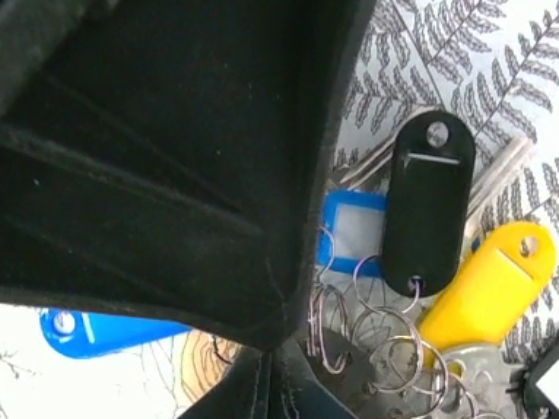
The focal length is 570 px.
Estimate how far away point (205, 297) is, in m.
0.101
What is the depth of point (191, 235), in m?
0.090
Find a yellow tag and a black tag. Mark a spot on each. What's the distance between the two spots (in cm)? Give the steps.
Yellow tag: at (498, 282), depth: about 15.3 cm
Black tag: at (434, 148), depth: about 14.8 cm
Offset across the image: about 4.0 cm
Depth offset = 15.3 - 14.8 = 0.5 cm
Total distance = sqrt(offset across the image^2 + depth offset^2) = sqrt(4.0^2 + 0.5^2) = 4.0 cm
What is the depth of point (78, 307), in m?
0.086
